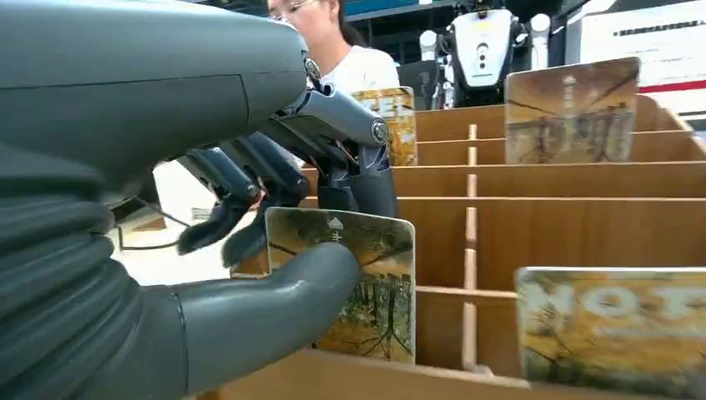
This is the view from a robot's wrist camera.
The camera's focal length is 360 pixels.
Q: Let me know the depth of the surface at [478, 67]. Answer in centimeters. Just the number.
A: 199
